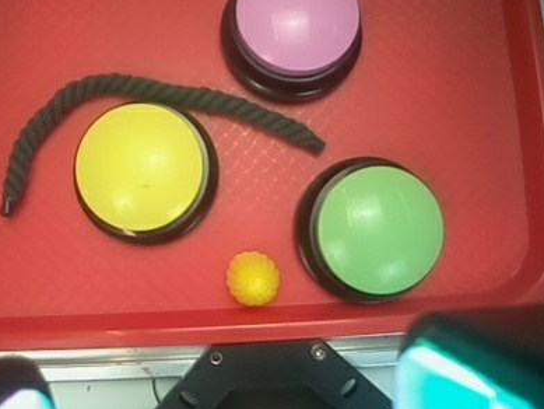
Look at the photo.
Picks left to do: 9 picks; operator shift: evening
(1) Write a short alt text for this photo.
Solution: Colorful buttons and a rope on a red tray
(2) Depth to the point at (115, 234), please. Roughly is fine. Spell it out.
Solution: Ten inches.
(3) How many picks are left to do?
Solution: 9 picks
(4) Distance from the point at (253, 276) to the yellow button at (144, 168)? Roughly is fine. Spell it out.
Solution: Three inches.
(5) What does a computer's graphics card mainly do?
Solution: It produces the images that are shown on the screen.
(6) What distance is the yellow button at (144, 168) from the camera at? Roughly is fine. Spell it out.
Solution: Ten inches.
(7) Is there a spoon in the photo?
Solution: No, there is no spoon in view.
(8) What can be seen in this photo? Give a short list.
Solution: Three domed buttons, dark rope, small bumpy yellow object, red tray, gripper parts
